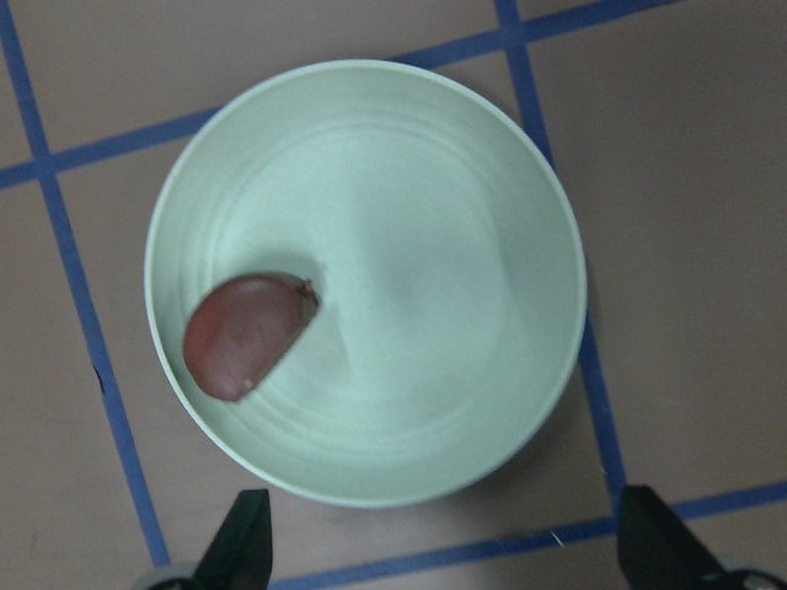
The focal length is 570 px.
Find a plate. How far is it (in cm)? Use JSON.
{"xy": [370, 178], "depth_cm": 26.9}
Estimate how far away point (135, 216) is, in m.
0.285
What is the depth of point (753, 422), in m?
0.266
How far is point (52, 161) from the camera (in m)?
0.286
